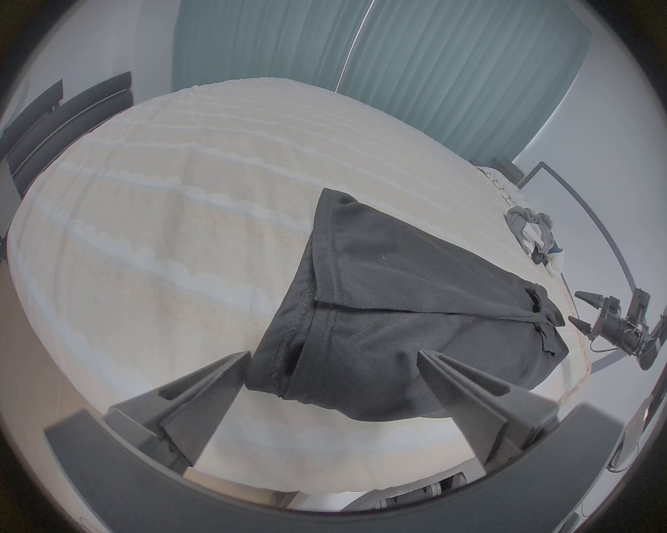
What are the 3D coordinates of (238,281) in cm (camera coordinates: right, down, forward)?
(-6.2, 1.0, 11.1)

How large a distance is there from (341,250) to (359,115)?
657 mm

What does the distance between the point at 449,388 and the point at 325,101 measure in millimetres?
815

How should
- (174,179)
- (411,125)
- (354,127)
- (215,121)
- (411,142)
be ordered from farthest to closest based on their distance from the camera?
(411,125), (411,142), (354,127), (215,121), (174,179)

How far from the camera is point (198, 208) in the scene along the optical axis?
127mm

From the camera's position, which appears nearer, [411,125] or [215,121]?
[215,121]

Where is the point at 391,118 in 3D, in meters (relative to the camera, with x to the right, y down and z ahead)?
(0.333, -0.838, 0.811)

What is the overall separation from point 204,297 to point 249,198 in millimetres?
99

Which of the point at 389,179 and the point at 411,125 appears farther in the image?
the point at 411,125

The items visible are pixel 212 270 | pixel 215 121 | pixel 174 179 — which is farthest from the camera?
pixel 215 121

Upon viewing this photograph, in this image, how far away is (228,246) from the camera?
0.121m

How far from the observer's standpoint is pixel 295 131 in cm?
26.3

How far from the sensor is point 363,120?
48.8 cm

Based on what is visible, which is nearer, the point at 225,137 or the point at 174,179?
the point at 174,179

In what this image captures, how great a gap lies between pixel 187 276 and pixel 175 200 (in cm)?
7.7

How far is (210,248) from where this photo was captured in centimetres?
11.5

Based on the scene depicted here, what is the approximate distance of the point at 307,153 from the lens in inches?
9.09

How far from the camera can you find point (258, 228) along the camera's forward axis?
5.42 inches

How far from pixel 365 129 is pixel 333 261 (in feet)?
1.545

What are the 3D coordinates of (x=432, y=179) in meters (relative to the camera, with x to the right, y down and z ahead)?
(0.229, -0.199, 0.357)

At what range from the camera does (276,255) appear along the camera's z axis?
0.428 ft

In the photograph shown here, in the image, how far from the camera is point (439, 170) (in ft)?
1.453

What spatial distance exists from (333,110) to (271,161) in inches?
18.12
